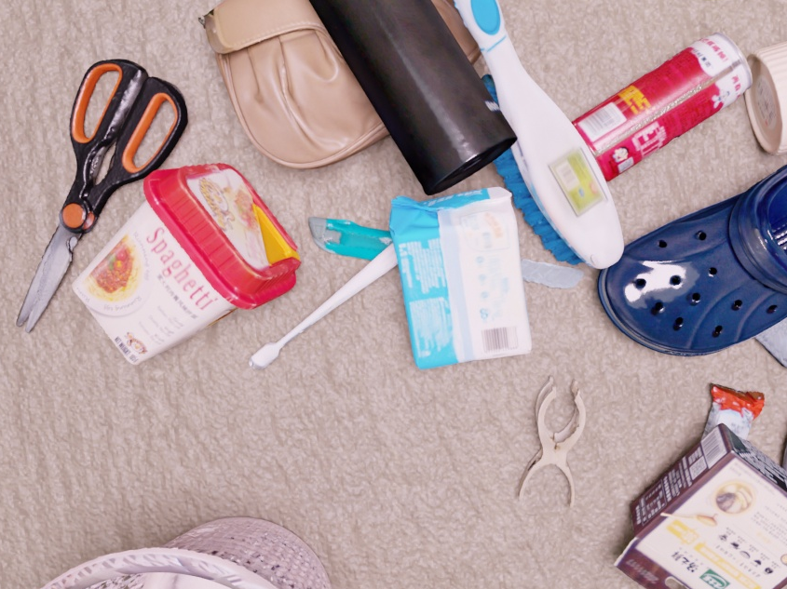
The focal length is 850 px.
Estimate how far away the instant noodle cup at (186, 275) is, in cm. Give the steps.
Opposite edges: (97, 322), (261, 199)
True size ~ 15.1 cm
Size in the image = sqrt((261 - 97)**2 + (322 - 199)**2) = 205 px
Distance from the camera = focal length * true size / size in the image = 850 * 15.1 / 205 = 62.6 cm
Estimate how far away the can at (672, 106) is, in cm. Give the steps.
Opposite edges: (591, 149), (742, 53)
True size ~ 13.4 cm
Size in the image = sqrt((742 - 591)**2 + (149 - 53)**2) = 179 px
Distance from the camera = focal length * true size / size in the image = 850 * 13.4 / 179 = 63.6 cm
